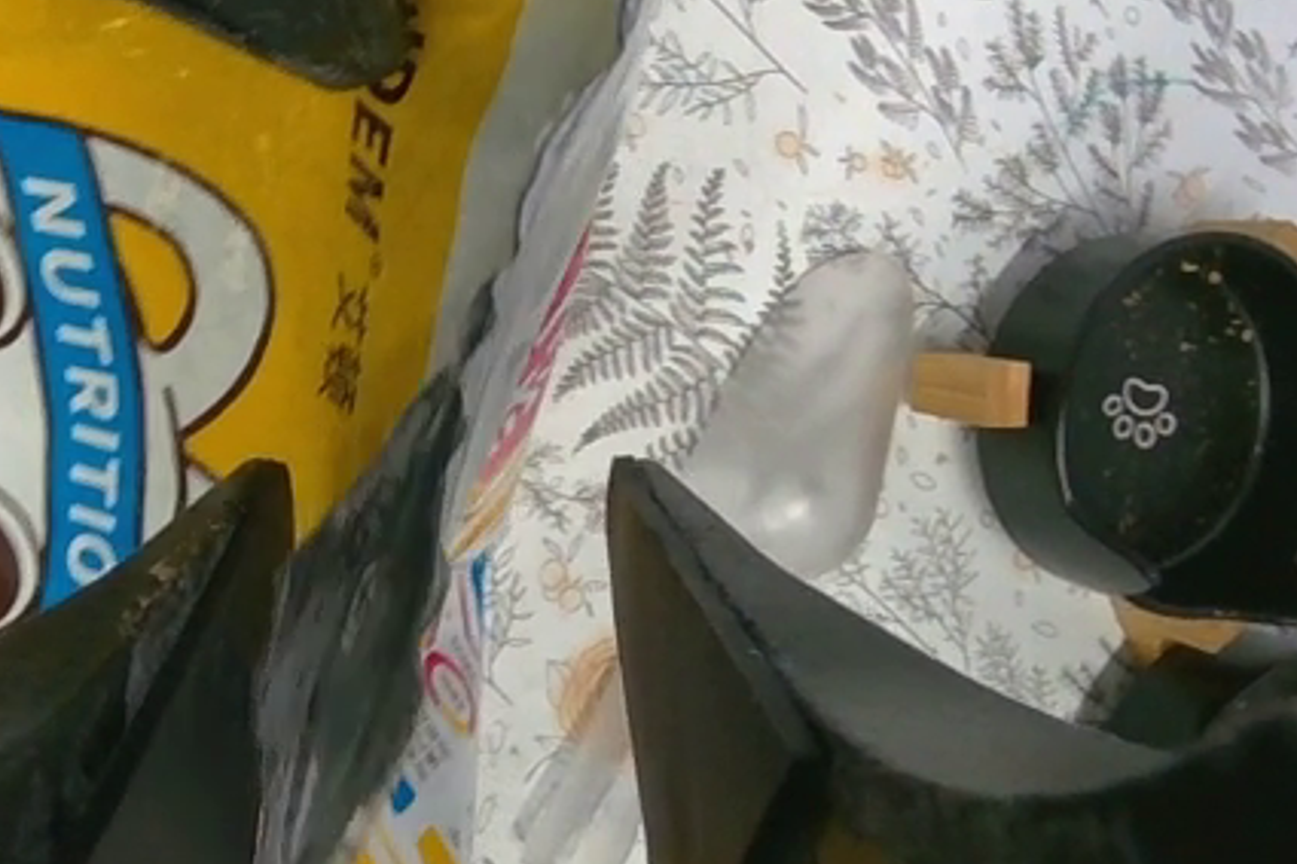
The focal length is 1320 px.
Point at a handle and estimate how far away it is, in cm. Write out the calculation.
Position in the image: (968, 389)
Opposite edges: (910, 385), (1025, 394)
Apparent span = sqrt((1025 - 910)^2 + (394 - 385)^2) = 115 px
Actual span: about 3.8 cm
Distance from the camera = focal length * actual span / apparent span = 1320 * 3.8 / 115 = 43.6 cm
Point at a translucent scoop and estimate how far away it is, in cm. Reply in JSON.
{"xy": [788, 456], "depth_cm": 42.5}
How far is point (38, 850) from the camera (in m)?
0.063
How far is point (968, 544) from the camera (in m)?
0.469
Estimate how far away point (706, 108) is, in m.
0.427
